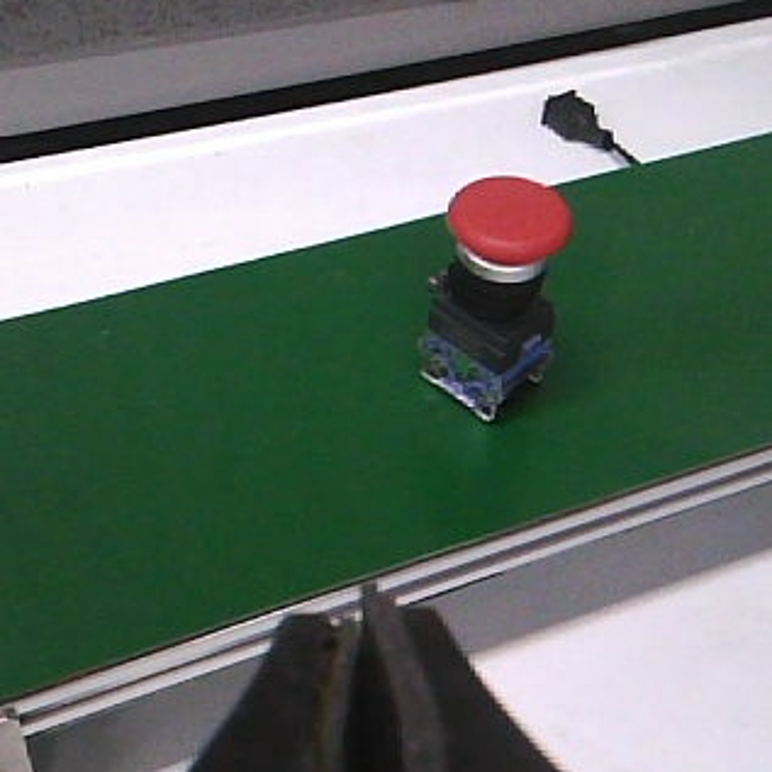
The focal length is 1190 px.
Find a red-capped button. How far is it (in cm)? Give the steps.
Location: (505, 220)
Endpoints: (449, 220), (571, 220)
Size in pixels = 571 - 449 = 122 px
Physical size: about 3.5 cm
Depth = focal length * physical size / size in pixels = 1190 * 3.5 / 122 = 34.1 cm
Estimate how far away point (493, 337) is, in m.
0.370
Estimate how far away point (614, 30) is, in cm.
68.7
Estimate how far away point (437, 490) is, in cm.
38.0
